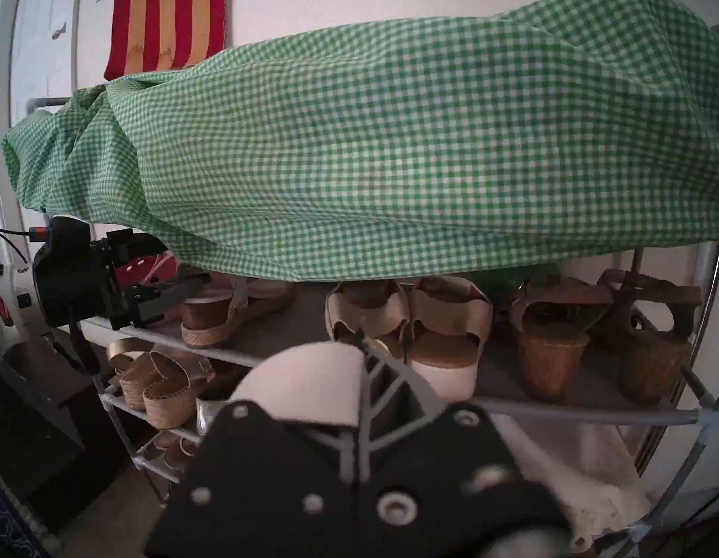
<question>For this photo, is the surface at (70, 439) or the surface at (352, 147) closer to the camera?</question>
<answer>surface at (352, 147)</answer>
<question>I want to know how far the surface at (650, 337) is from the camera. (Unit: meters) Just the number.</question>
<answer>0.260</answer>
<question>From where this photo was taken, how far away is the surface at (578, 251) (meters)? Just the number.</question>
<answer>0.193</answer>
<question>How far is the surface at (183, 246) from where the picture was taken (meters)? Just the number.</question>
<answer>0.288</answer>
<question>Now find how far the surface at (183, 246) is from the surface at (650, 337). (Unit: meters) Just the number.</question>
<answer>0.440</answer>
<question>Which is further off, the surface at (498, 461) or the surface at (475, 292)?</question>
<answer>surface at (475, 292)</answer>
